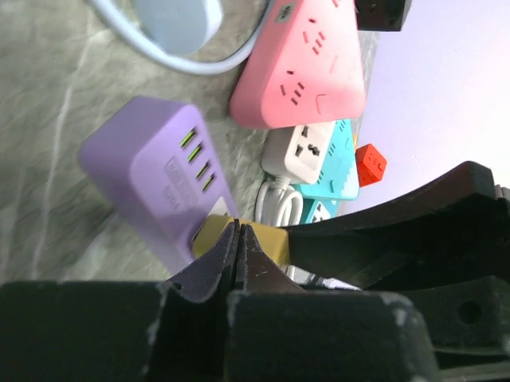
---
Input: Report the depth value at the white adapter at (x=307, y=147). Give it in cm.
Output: 28.2 centimetres
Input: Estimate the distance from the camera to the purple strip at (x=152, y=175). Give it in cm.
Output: 12.9 centimetres
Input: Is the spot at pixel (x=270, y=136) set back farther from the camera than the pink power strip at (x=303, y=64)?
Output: yes
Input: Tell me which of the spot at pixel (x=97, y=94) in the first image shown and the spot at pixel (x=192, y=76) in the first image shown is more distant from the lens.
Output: the spot at pixel (x=192, y=76) in the first image shown
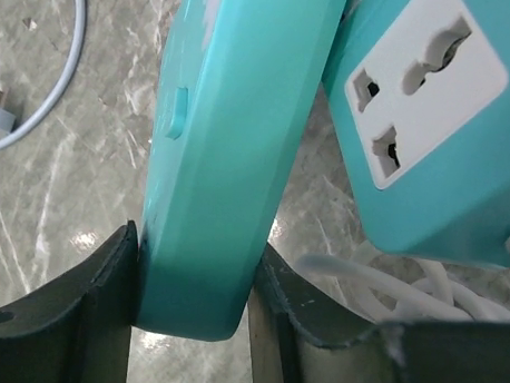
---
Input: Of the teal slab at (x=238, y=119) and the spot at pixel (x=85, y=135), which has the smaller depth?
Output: the teal slab at (x=238, y=119)
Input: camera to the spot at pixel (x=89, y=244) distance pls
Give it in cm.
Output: 31.6 centimetres
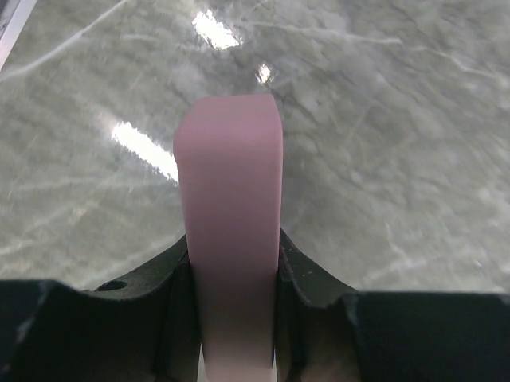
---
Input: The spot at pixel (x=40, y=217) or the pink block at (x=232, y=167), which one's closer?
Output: the pink block at (x=232, y=167)
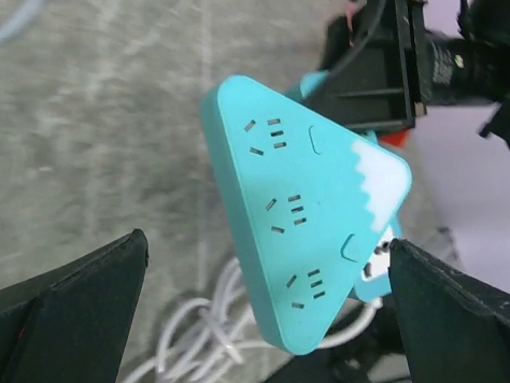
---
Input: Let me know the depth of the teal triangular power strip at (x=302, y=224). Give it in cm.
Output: 22.9 centimetres
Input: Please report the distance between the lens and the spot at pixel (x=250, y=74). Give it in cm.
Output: 48.3 centimetres
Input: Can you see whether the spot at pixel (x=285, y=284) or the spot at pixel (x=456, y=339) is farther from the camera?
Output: the spot at pixel (x=285, y=284)
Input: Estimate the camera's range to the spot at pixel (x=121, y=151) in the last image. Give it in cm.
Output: 36.8 centimetres
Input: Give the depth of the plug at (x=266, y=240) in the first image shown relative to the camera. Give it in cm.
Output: 16.0 centimetres
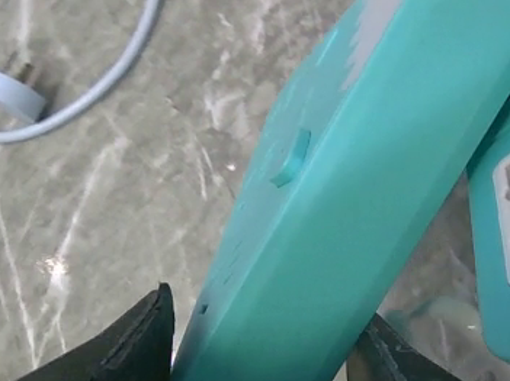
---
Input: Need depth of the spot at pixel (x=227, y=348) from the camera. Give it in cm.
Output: 12.3 centimetres
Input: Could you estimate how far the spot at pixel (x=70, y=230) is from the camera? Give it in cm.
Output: 34.0 centimetres
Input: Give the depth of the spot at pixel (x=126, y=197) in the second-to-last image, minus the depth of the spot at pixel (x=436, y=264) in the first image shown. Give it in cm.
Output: 23.8 centimetres
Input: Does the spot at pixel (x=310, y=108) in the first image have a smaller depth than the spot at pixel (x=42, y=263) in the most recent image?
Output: yes
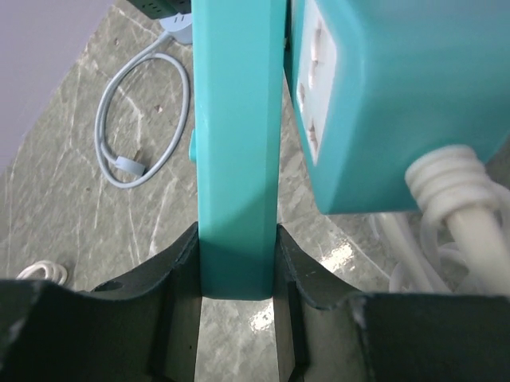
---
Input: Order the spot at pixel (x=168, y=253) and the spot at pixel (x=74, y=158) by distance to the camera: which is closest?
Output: the spot at pixel (x=168, y=253)
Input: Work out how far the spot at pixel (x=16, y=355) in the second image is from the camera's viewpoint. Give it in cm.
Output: 4.7 centimetres
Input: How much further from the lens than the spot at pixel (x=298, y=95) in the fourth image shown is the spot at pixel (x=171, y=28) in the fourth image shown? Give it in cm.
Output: 14.6 centimetres
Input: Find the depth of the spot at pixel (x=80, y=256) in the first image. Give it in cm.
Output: 14.2 centimetres
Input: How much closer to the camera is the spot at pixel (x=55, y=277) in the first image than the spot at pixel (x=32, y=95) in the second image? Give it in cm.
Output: 21.1 centimetres
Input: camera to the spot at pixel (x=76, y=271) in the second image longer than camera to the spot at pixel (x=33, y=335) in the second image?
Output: yes
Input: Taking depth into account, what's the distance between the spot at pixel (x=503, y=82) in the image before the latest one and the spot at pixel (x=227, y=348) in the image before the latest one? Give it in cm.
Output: 8.0 centimetres
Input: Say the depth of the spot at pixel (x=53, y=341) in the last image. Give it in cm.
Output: 4.0 centimetres
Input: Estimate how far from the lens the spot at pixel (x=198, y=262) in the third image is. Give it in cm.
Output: 9.1 centimetres
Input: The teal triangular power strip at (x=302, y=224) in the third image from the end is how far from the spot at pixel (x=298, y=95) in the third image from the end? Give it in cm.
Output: 9.3 centimetres
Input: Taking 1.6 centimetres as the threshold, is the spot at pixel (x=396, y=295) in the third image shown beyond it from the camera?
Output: yes
